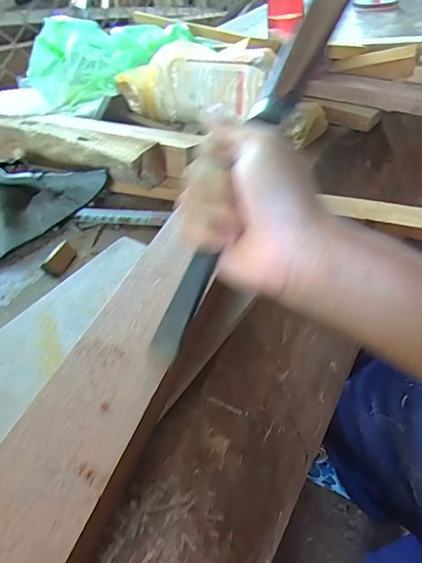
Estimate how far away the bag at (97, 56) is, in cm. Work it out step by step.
Edges: (41, 29), (192, 38)
Real span ≈ 27.0 cm
Span in the image = √((192 - 41)² + (38 - 29)²) = 151 px
Focal length ≈ 400 px
Depth = focal length × real span / span in the image = 400 × 27.0 / 151 = 71.5 cm
